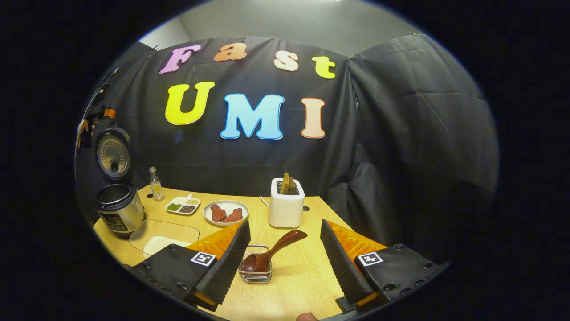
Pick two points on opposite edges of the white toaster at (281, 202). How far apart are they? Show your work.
Real span ≈ 11.1 cm
Edge pixels: (270, 202), (303, 204)
Span in pixels = √((303 - 270)² + (204 - 202)²) = 33 px
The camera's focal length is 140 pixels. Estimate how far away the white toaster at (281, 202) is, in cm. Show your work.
Depth = focal length · real span / span in pixels = 140 · 11.1 / 33 = 47.1 cm
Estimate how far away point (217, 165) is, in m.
0.757
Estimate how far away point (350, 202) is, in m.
0.810
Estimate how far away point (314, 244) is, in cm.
39.3
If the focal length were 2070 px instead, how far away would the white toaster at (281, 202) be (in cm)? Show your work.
Depth = focal length · real span / span in pixels = 2070 · 11.1 / 33 = 696.3 cm
